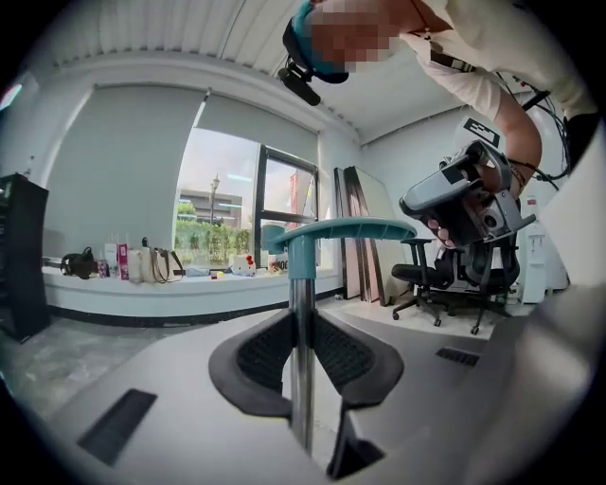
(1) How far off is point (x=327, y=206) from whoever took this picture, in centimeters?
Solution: 200.5 cm.
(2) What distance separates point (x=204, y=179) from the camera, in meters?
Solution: 1.342 m.
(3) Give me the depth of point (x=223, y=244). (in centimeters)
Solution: 152.4 cm.
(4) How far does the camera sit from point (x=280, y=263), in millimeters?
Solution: 1591 mm.
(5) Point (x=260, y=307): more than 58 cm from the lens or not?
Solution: Yes.
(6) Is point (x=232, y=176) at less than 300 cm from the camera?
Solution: Yes.
